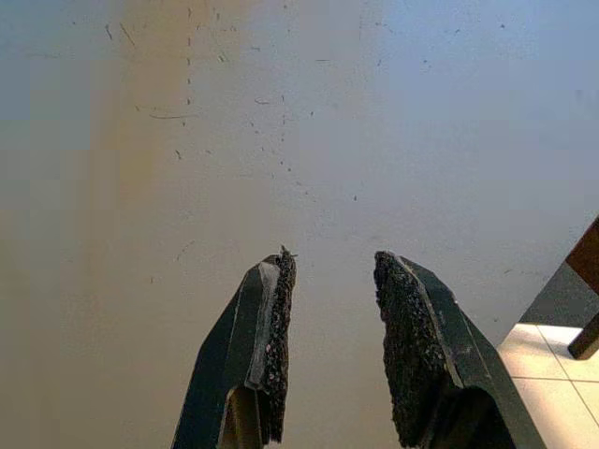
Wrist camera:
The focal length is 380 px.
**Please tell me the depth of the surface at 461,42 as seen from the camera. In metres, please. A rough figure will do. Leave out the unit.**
0.21

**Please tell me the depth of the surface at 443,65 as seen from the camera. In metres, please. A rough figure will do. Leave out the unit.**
0.22

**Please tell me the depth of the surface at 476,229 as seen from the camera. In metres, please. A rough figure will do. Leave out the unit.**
0.27

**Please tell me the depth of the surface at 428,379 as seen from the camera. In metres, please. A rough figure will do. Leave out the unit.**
0.07

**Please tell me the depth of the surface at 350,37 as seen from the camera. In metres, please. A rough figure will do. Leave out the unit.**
0.21

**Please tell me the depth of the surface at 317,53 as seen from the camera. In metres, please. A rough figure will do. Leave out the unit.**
0.21

